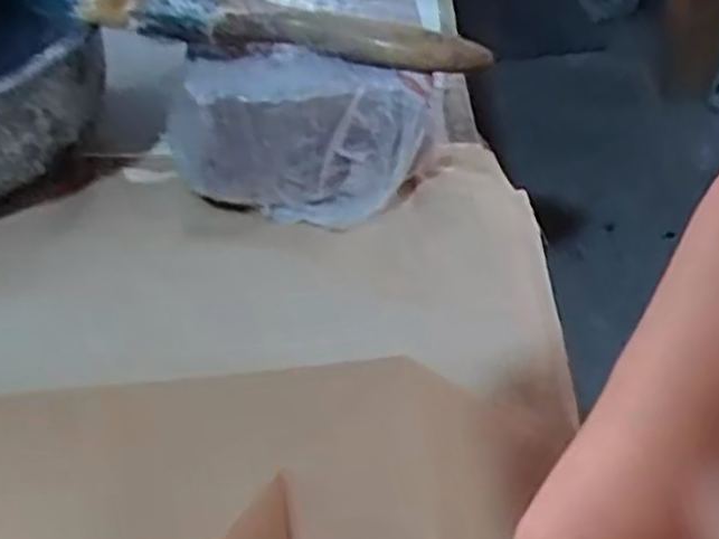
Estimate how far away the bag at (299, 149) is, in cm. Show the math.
Endpoints: (170, 106), (419, 163)
Real size ≈ 12.1 cm
Size in the image = sqrt((419 - 170)^2 + (163 - 106)^2) = 255 px
Focal length ≈ 850 px
Distance from the camera = focal length * real size / size in the image = 850 * 12.1 / 255 = 40.3 cm
